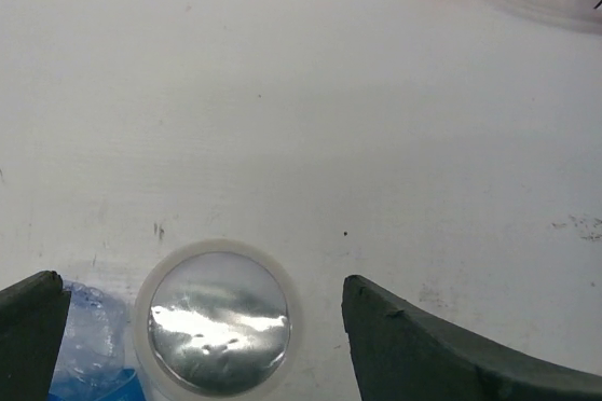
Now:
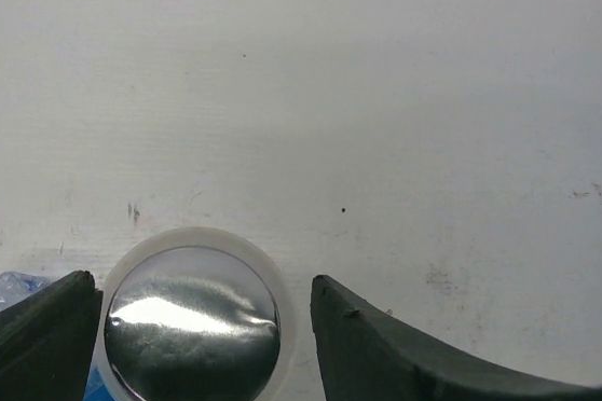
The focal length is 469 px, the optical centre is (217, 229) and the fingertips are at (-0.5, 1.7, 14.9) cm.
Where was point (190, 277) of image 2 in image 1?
[218, 278]
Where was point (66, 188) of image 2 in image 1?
[99, 207]
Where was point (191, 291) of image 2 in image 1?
[218, 290]
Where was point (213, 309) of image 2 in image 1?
[236, 305]
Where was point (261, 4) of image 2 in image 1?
[276, 52]
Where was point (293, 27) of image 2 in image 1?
[305, 73]
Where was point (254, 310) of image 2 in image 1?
[269, 307]
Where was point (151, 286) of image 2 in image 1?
[185, 284]
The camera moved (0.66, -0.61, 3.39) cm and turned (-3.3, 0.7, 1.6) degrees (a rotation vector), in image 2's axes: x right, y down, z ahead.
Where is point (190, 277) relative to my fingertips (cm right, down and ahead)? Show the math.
In image 1: (218, 278)
Lens distortion: small
Without the rotation = (218, 278) rotated by (3.3, -0.7, -1.6) degrees = (213, 251)
Parallax in y = 251 - 277 = -26 px
Pixels from centre = 251 - 229 = 22 px
Depth = (focal length * move down - pixels from centre * move ahead) / parallax = (469 * (-0.61) - 22 * 3.39) / (-26) = (-286.09 - 74.58) / (-26) = -360.67 / (-26) = 13.9 cm
Right of the camera = (x - centre x) * depth / focal length = (190 - 217) * 13.9 / 469 = -0.8 cm
Down from the camera = (y - centre y) * depth / focal length = (277 - 229) * 13.9 / 469 = 1.4 cm
Offset = (right, down, depth) - fingertips = (-0.8, 1.4, 13.9) - (-0.5, 1.7, 14.9) = (-0.3, -0.3, -1.0) cm
If I closed now, would that point be between the fingertips? yes
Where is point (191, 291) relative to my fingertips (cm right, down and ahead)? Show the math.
In image 1: (218, 290)
Lens distortion: small
Without the rotation = (218, 290) rotated by (3.3, -0.7, -1.6) degrees = (214, 263)
Parallax in y = 263 - 291 = -28 px
Pixels from centre = 263 - 229 = 34 px
Depth = (focal length * move down - pixels from centre * move ahead) / parallax = (469 * (-0.61) - 34 * 3.39) / (-28) = (-286.09 - 115.26) / (-28) = -401.35 / (-28) = 14.3 cm
Right of the camera = (x - centre x) * depth / focal length = (191 - 217) * 14.3 / 469 = -0.8 cm
Down from the camera = (y - centre y) * depth / focal length = (291 - 229) * 14.3 / 469 = 1.9 cm
Offset = (right, down, depth) - fingertips = (-0.8, 1.9, 14.3) - (-0.5, 1.7, 14.9) = (-0.3, 0.2, -0.6) cm
If I closed now, would that point be between the fingertips? yes
